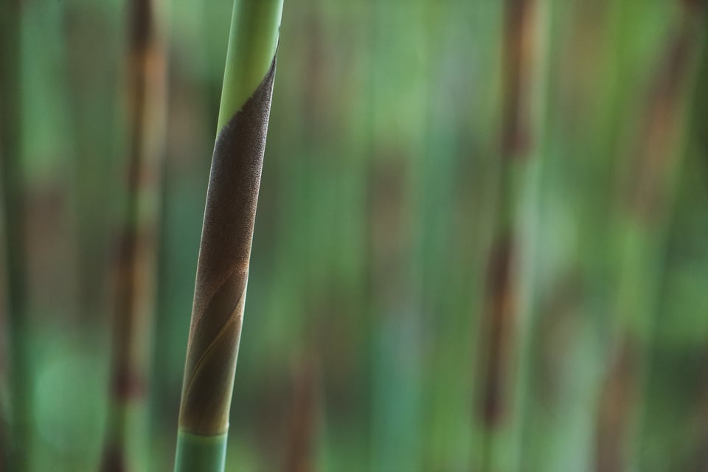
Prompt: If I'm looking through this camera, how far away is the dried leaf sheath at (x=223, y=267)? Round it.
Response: Along the camera's viewing axis, the dried leaf sheath at (x=223, y=267) is 17 centimetres out.

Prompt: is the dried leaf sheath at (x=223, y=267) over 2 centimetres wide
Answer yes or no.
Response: No

